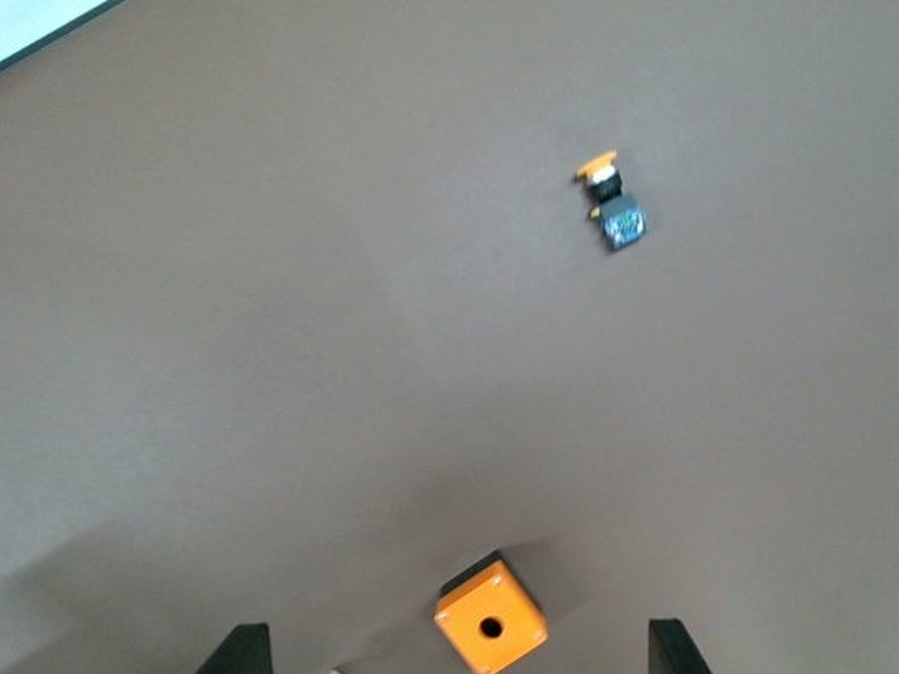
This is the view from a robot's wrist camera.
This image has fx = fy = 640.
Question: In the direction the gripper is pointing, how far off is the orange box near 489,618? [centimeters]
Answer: About 40.6 centimeters.

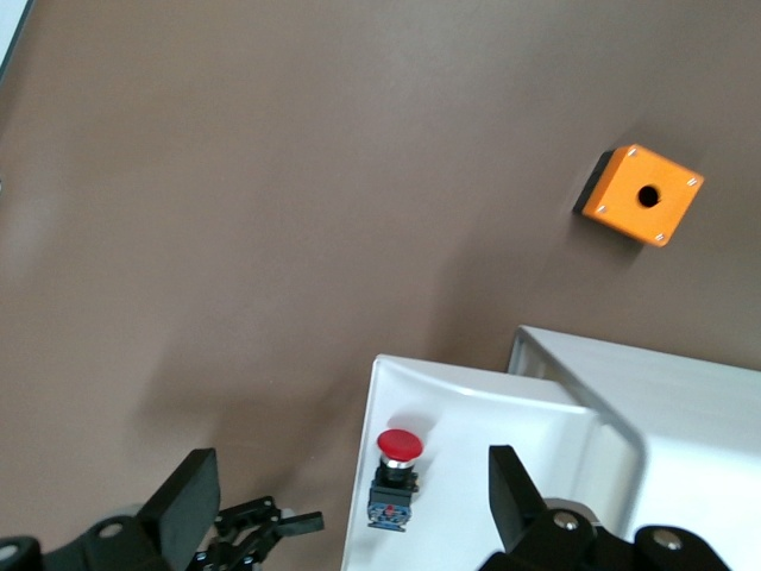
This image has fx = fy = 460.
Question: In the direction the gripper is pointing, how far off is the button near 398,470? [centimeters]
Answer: About 19.4 centimeters.

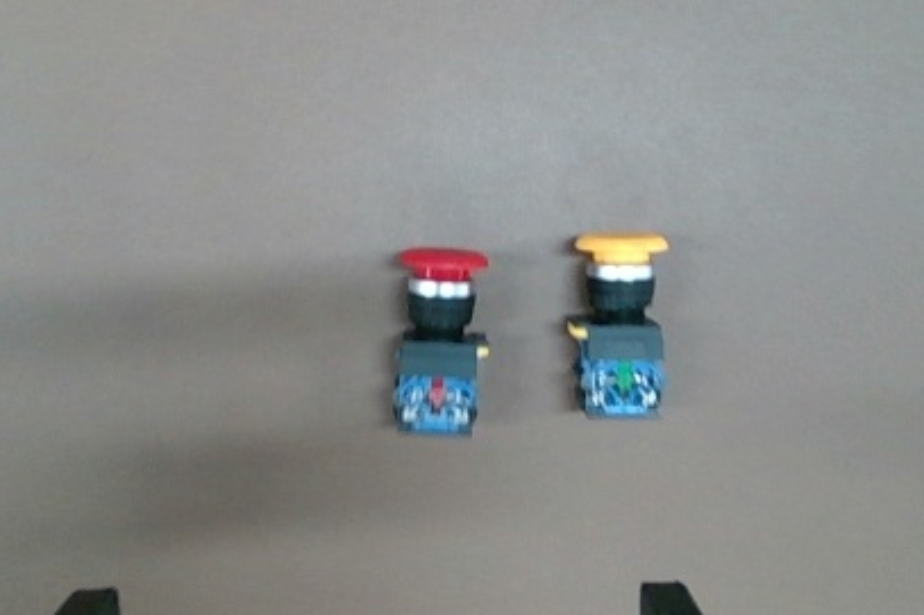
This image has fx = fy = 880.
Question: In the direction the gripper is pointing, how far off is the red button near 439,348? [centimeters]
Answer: About 20.3 centimeters.

